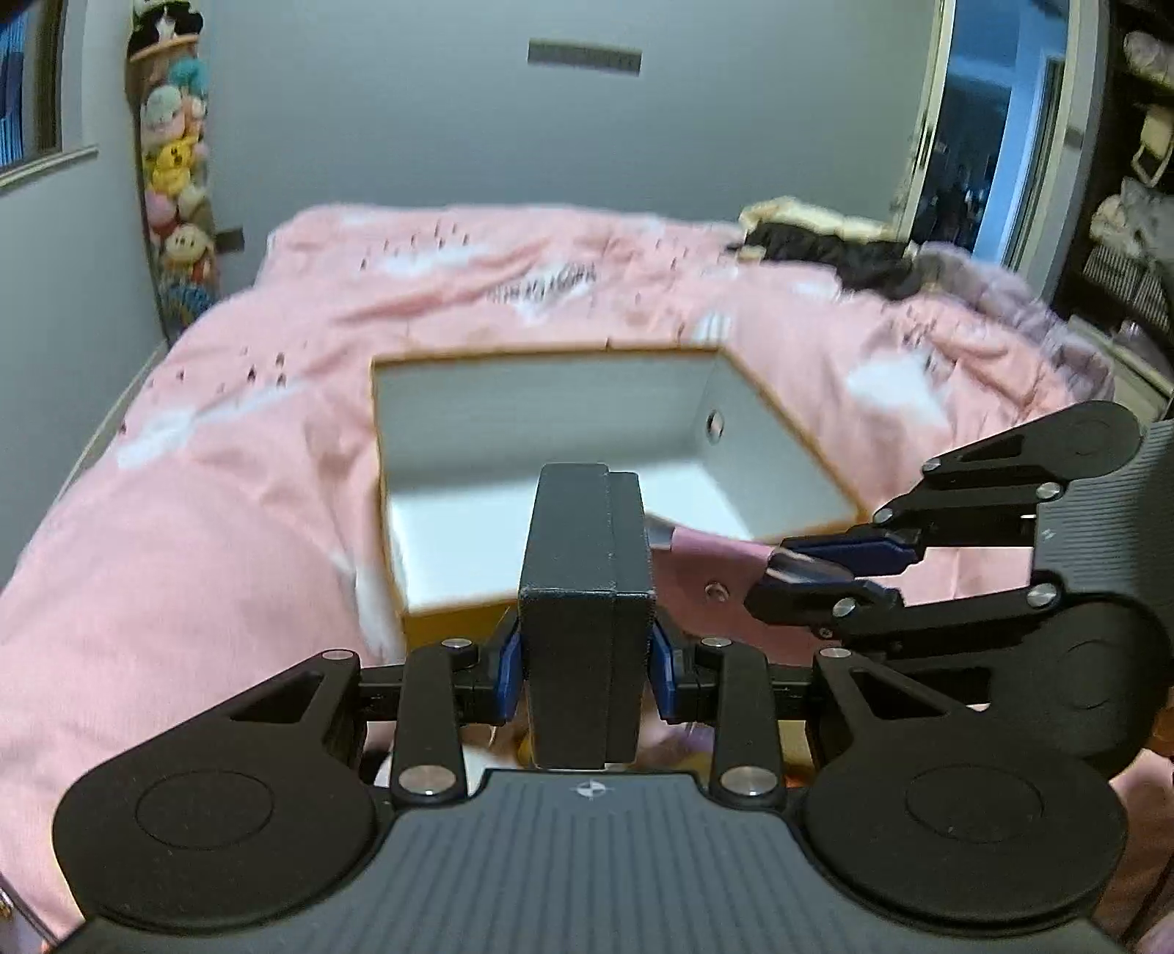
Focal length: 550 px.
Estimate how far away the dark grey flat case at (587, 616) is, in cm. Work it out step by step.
Physical size ≈ 3.1 cm
Endpoints: (519, 616), (651, 616)
Apparent size = 651 − 519 = 132 px
Depth = focal length × physical size / apparent size = 550 × 3.1 / 132 = 12.9 cm
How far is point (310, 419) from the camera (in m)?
0.39
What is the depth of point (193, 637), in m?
0.20
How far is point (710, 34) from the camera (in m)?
1.52
